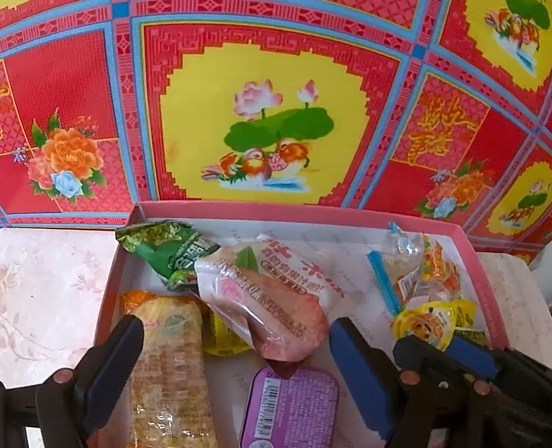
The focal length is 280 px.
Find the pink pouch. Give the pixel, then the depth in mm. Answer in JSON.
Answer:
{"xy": [269, 297], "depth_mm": 121}

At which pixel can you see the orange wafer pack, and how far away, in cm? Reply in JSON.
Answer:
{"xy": [169, 388], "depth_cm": 10.6}

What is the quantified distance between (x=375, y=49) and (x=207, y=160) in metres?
0.114

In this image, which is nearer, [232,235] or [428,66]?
[428,66]

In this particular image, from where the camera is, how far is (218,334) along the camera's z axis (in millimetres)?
135

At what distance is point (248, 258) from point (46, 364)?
14.2cm

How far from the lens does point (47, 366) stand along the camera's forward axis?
0.107m

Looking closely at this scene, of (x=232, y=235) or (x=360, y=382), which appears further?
(x=232, y=235)

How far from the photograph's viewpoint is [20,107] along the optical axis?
0.319 feet

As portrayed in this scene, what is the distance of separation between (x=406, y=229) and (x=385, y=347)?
0.101m

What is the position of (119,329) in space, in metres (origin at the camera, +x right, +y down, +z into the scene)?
(-0.057, 0.039, 0.085)

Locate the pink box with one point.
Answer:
(487,297)

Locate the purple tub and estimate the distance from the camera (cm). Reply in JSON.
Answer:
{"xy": [290, 418], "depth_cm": 11.1}

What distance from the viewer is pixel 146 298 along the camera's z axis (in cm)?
13.6

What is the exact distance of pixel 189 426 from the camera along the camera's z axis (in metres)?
0.098

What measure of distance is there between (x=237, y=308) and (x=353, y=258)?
0.395 ft

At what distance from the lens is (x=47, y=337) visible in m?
0.119

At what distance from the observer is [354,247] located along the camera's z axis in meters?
0.215

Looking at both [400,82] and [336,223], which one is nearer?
[400,82]

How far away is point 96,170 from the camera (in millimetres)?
145

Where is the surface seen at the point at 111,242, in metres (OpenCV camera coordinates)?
(-0.119, 0.012, 0.176)
